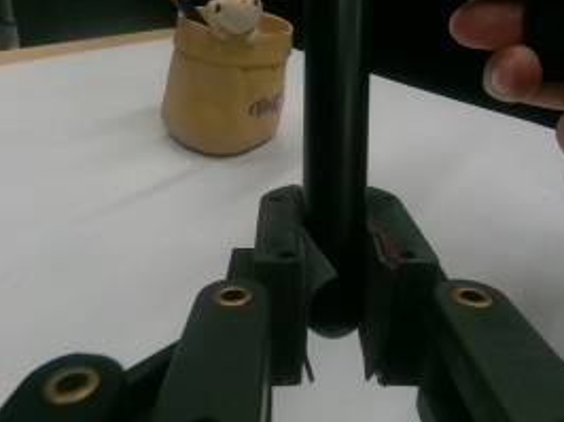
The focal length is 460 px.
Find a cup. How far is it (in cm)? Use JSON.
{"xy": [227, 92], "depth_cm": 27.6}
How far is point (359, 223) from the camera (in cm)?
8.1
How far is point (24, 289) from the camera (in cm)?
18.4
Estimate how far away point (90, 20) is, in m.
1.73
